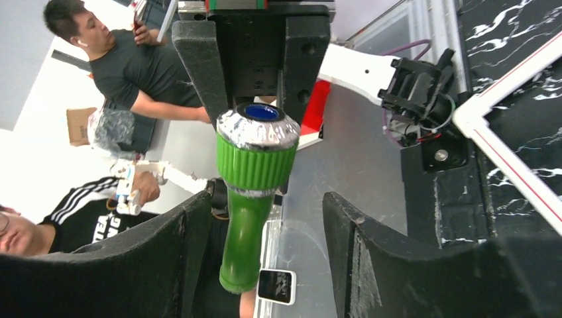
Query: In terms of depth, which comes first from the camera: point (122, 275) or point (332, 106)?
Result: point (122, 275)
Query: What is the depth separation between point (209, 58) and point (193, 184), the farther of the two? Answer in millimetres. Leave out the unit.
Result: 869
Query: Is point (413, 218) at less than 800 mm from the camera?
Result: Yes.
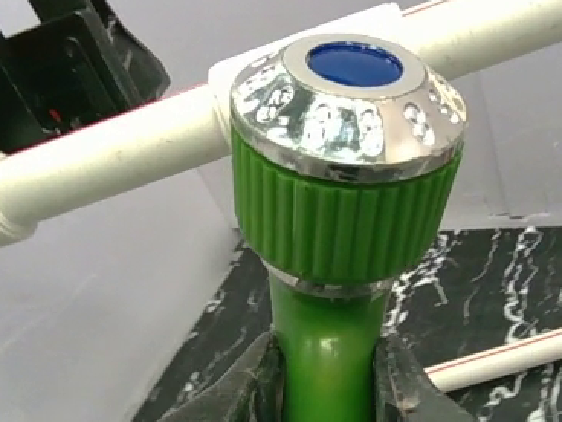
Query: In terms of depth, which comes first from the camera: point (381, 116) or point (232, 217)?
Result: point (381, 116)
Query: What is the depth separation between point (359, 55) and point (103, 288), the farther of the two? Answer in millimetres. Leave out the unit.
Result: 654
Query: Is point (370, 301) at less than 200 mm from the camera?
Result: Yes.
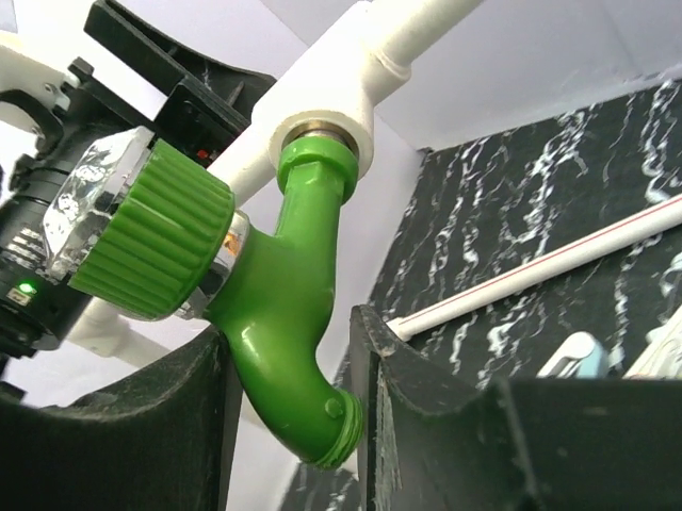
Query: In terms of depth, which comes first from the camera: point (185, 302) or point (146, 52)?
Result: point (185, 302)
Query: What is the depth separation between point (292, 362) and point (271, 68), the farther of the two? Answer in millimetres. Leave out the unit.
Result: 621
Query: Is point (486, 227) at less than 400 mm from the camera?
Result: No.
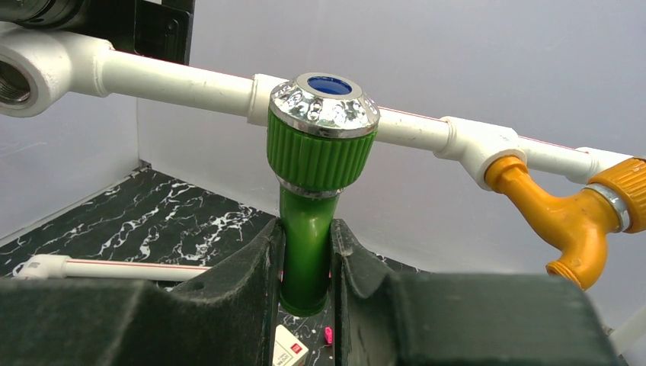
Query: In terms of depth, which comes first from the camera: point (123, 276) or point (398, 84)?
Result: point (123, 276)
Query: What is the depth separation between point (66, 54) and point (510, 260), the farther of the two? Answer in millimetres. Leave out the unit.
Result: 526
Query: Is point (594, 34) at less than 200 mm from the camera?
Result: No.
